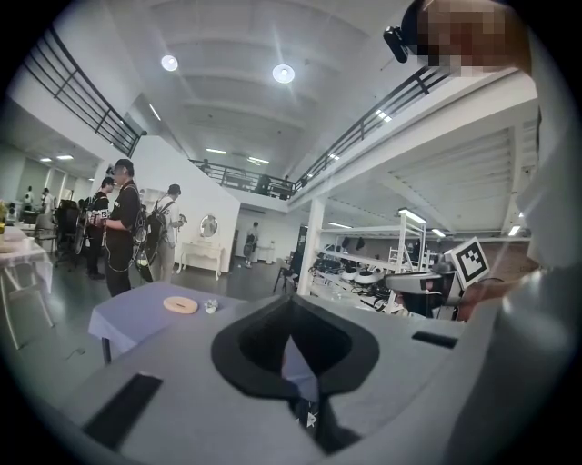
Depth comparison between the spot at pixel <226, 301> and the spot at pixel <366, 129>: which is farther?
The spot at pixel <366, 129>.
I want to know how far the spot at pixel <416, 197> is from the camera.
Roughly 2.29 m.
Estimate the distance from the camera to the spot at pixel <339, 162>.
Roughly 2.19 m.
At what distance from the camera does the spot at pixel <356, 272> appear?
Roughly 1.92 m.
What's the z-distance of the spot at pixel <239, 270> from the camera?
Roughly 4.23 m.
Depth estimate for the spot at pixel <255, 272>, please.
Roughly 4.45 m.
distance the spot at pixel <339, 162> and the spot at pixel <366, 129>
Roughly 1.01 m.
